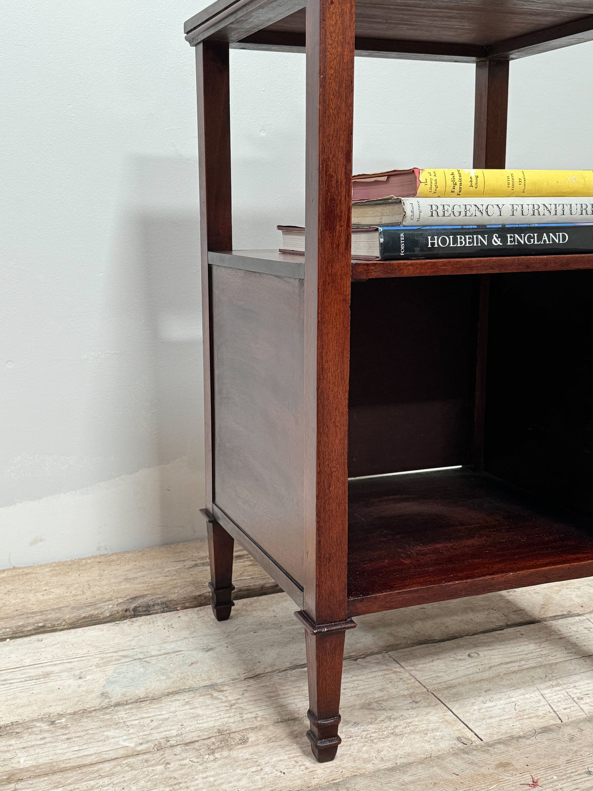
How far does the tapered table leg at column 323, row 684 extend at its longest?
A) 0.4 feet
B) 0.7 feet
A
